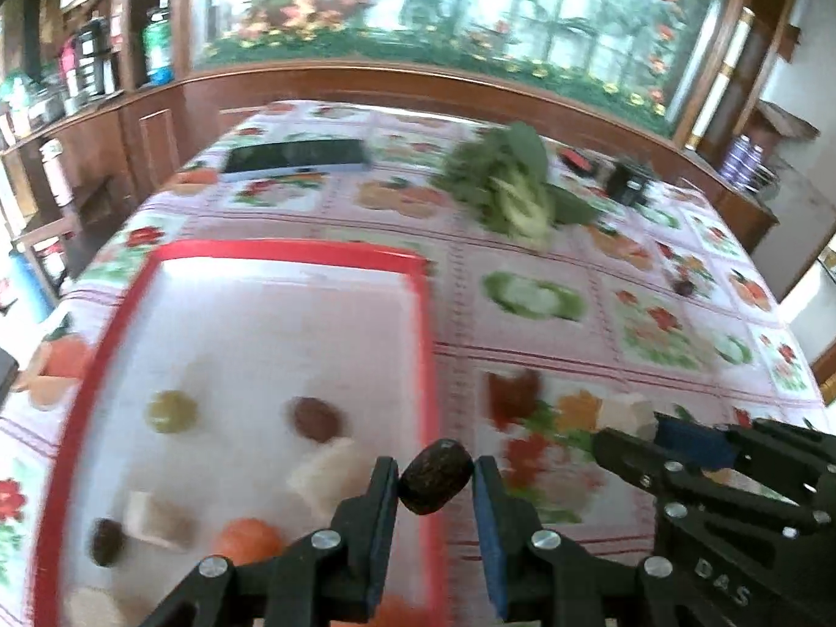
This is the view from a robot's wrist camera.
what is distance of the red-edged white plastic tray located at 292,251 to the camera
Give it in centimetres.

23.4 centimetres

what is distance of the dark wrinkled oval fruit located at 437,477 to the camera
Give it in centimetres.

11.4 centimetres

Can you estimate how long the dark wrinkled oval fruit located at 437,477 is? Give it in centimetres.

2.7 centimetres

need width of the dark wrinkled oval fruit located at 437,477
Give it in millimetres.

18 millimetres

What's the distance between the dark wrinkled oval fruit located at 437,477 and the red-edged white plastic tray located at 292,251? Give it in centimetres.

19.2 centimetres

